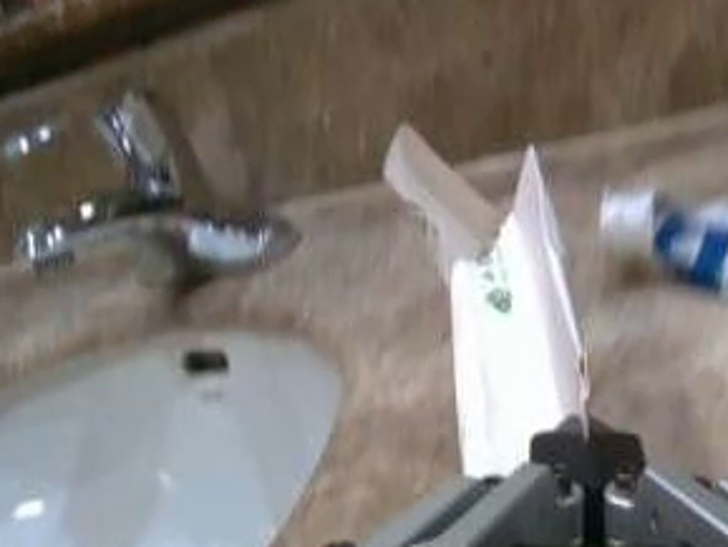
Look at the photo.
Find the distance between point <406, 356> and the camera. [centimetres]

44 centimetres

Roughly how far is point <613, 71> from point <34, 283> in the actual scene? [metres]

0.59 metres

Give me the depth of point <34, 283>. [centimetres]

86 centimetres

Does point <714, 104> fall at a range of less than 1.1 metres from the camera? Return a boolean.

true

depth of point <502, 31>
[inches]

22 inches

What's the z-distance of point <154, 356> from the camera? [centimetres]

66 centimetres

